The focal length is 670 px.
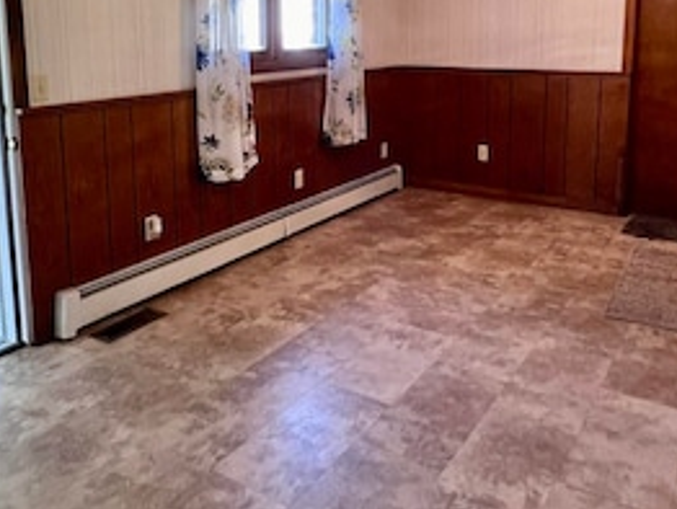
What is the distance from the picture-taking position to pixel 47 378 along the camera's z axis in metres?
2.64

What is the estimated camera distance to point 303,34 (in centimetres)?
415

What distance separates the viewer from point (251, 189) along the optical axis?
3907 mm

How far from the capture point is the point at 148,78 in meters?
3.12

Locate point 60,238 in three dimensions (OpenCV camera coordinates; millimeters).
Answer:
(-1172, -95, 2883)

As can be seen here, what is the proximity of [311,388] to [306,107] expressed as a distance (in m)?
2.17

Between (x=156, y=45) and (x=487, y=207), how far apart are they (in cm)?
261

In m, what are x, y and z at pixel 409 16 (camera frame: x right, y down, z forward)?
(0.55, -1.86, 4.95)

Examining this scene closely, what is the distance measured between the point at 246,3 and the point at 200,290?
5.07ft

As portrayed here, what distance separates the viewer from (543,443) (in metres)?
2.24

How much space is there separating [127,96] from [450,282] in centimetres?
180

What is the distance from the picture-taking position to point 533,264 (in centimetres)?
368

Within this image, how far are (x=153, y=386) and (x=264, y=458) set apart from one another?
0.61 meters

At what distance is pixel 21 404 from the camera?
248cm

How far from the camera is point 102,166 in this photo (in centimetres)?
298

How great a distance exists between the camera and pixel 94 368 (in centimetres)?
271

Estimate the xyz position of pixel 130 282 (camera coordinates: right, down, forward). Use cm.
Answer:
(-96, 9, 318)

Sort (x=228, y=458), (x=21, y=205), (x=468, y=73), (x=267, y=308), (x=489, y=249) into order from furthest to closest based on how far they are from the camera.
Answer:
(x=468, y=73)
(x=489, y=249)
(x=267, y=308)
(x=21, y=205)
(x=228, y=458)

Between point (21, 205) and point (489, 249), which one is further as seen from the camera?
point (489, 249)

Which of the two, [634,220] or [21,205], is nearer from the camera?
[21,205]

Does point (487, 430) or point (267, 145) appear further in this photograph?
point (267, 145)

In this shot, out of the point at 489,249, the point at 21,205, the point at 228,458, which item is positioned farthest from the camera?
the point at 489,249

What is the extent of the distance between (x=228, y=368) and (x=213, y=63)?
1520 millimetres
